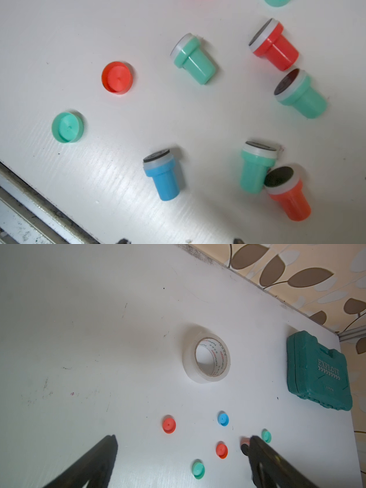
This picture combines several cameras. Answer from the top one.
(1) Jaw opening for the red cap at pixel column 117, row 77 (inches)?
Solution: 1.1 in.
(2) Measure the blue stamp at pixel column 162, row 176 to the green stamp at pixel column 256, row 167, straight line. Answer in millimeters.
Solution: 73 mm.
